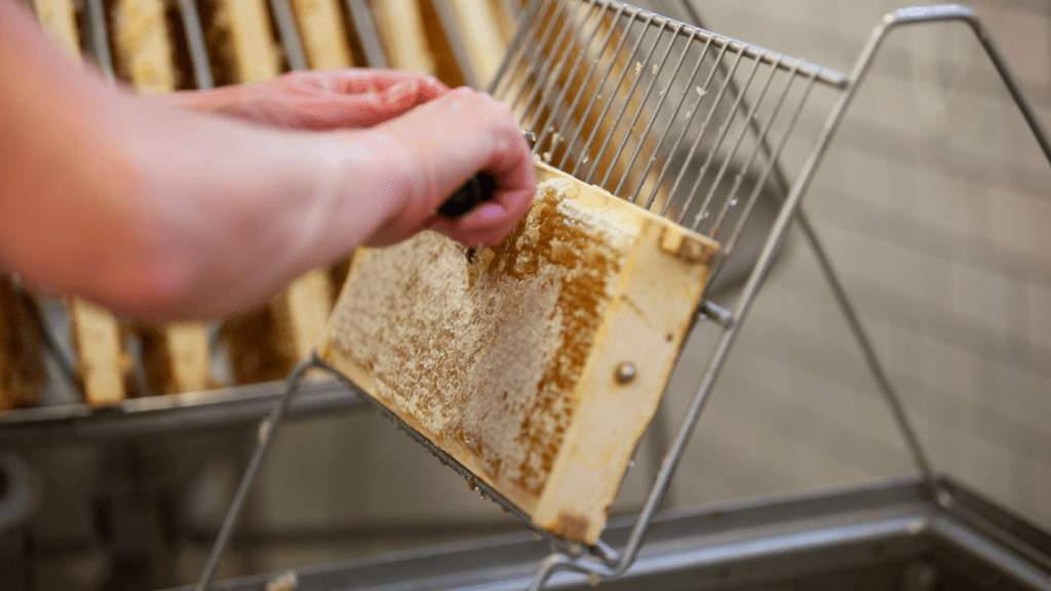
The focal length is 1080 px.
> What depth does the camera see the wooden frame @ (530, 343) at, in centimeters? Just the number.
82.6
